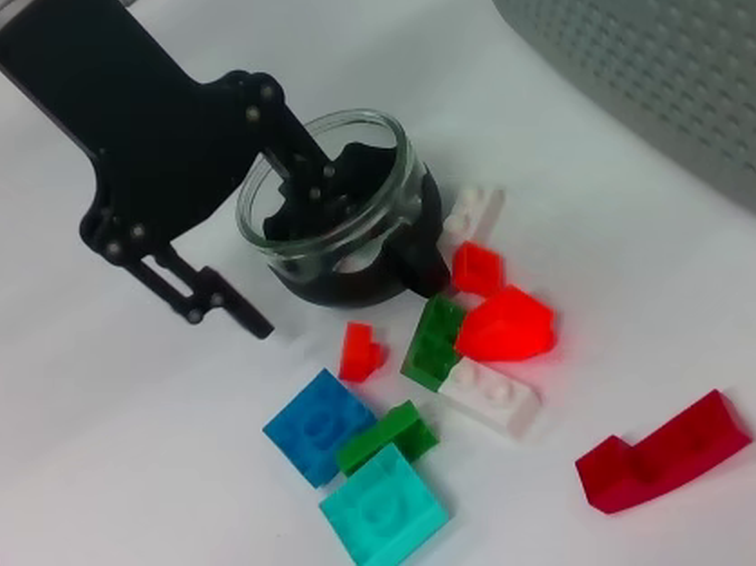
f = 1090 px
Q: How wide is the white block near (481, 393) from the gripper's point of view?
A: 1.6 cm
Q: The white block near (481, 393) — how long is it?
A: 3.3 cm
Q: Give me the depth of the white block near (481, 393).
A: 36.9 cm
